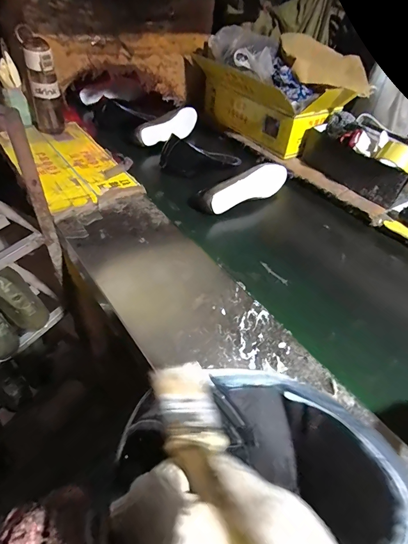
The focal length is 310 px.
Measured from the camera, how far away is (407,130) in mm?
1557

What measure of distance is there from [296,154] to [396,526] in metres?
0.95

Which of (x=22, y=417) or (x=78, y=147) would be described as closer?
(x=22, y=417)

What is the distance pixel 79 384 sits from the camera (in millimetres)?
782

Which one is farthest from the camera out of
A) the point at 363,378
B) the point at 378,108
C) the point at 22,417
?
the point at 378,108

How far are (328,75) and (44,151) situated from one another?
0.80m

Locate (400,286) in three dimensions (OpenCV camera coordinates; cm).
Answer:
(43.9, 3.3, 69.7)

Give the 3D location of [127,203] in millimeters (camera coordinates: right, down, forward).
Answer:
(-178, -161, 730)

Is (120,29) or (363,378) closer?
(363,378)

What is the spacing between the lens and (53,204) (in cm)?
66.8

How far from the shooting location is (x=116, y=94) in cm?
123.0

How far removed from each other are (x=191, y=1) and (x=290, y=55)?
0.40 metres

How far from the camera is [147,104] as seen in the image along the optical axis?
128.2cm

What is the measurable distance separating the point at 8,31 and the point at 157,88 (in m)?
0.44

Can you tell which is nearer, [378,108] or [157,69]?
[157,69]

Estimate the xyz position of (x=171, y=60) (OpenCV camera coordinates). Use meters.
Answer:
(-0.107, -0.706, 1.040)

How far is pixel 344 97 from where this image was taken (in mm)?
874

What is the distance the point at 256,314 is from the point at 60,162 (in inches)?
24.91

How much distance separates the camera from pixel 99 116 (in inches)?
40.80

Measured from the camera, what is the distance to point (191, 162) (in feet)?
3.17

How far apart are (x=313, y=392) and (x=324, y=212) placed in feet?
2.16

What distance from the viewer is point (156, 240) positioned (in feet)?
2.13

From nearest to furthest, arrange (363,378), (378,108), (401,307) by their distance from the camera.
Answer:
(363,378), (401,307), (378,108)
